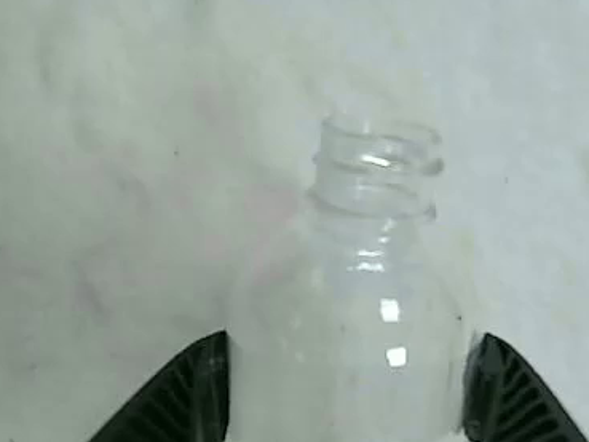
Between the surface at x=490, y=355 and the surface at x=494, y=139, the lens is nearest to the surface at x=490, y=355.
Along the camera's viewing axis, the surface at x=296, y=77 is seventeen centimetres out.
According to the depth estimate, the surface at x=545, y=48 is seventeen centimetres from the camera.
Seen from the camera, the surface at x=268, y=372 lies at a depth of fifteen centimetres.
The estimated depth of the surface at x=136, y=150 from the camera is sixteen centimetres.
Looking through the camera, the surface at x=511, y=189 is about sixteen centimetres away.
